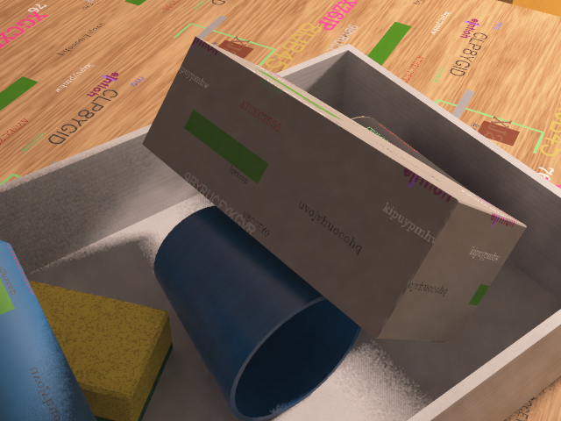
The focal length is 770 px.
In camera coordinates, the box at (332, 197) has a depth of 0.37 m.
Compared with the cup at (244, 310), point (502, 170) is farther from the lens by 0.11 m.
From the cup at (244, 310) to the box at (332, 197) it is 0.07 m.
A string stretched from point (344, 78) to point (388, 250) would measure 0.26 m.
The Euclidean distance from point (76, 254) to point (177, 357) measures 0.11 m.
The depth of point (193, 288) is 0.41 m.
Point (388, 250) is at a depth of 0.35 m.
